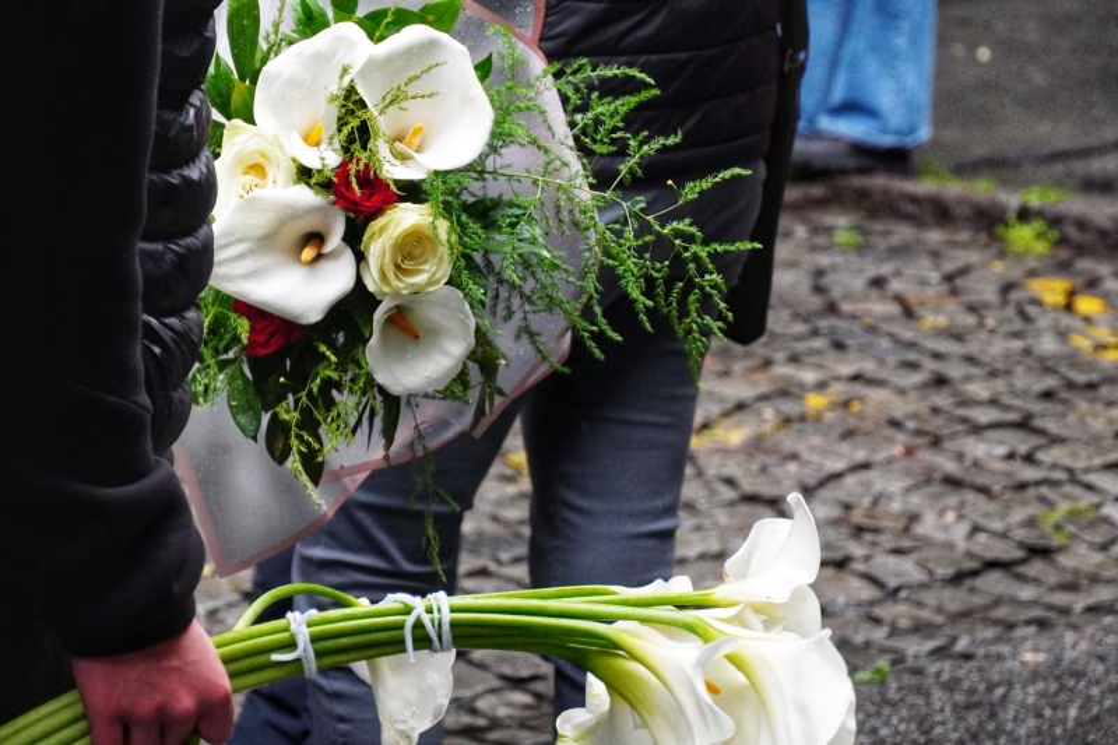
Q1. the white rose at pixel (x=249, y=164) broader than 0.05 m
[1] Yes [2] No
A1. [1] Yes

Q2. need width of the white calla lily at pixel (x=433, y=115)
[1] 0.03 m [2] 0.10 m [3] 0.05 m [4] 0.01 m
A2. [2] 0.10 m

Q3. distance from the white rose at pixel (x=249, y=164) to the white calla lily at pixel (x=433, y=115)?
[1] 0.28 m [2] 0.14 m [3] 0.07 m
A3. [2] 0.14 m

